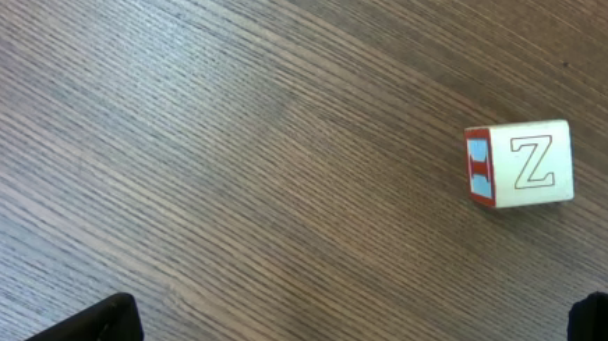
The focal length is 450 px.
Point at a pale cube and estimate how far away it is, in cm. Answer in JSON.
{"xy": [519, 152], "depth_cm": 16.3}
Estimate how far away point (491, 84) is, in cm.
19.3
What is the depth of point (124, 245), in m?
0.182
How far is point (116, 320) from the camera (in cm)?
8.6
